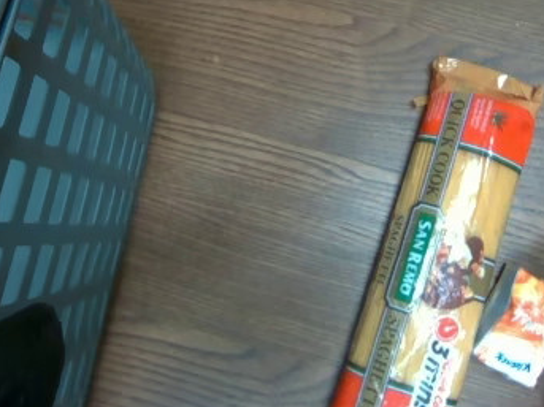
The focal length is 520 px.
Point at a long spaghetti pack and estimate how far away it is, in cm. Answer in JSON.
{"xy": [432, 279], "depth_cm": 37.1}
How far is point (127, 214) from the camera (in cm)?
38.3
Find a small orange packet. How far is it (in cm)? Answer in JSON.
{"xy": [527, 317], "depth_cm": 37.1}
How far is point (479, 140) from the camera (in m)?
0.387
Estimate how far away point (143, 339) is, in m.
0.397
